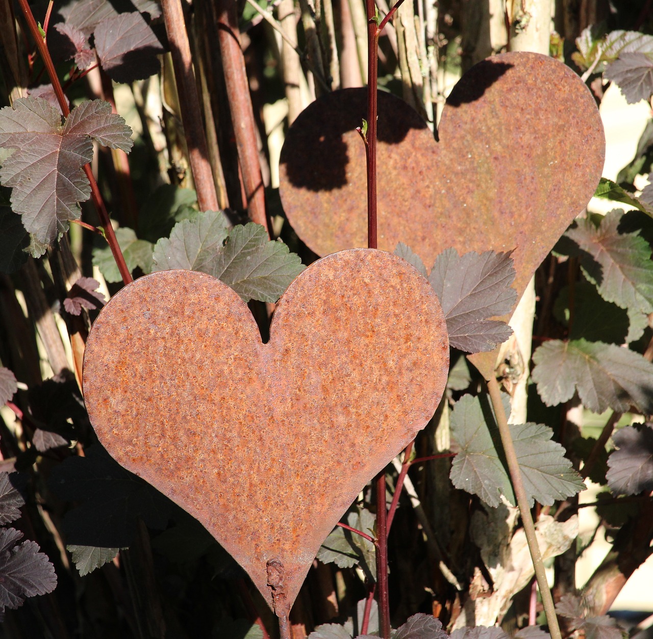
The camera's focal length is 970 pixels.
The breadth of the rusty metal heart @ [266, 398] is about 143mm.
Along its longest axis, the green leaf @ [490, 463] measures 69mm.
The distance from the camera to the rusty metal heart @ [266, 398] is 387mm.
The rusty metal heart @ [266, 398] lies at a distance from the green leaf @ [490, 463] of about 136mm.
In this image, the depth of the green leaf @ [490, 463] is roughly 467mm.
